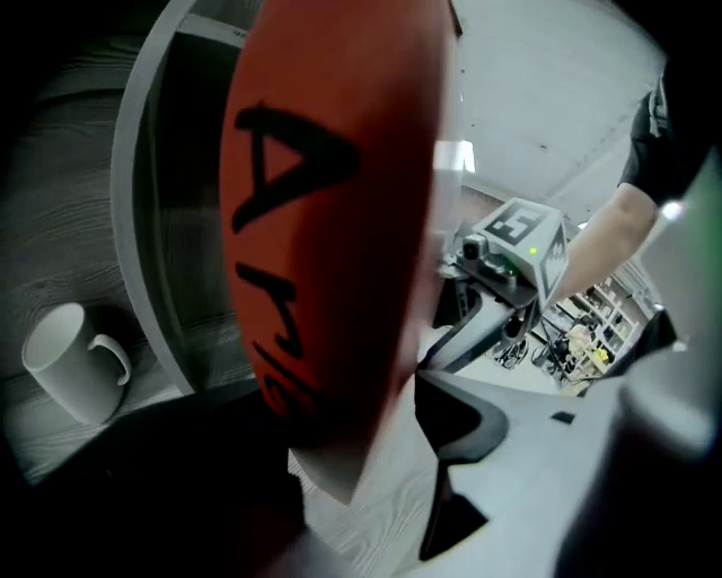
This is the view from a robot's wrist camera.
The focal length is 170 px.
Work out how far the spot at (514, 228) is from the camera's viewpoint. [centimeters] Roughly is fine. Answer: 12
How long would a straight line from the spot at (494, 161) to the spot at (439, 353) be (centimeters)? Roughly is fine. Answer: 431
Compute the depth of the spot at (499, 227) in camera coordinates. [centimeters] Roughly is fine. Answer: 14
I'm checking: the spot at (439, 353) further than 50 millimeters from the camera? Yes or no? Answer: Yes.
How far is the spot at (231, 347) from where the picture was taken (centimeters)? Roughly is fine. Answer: 19
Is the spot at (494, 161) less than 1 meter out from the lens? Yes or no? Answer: No.
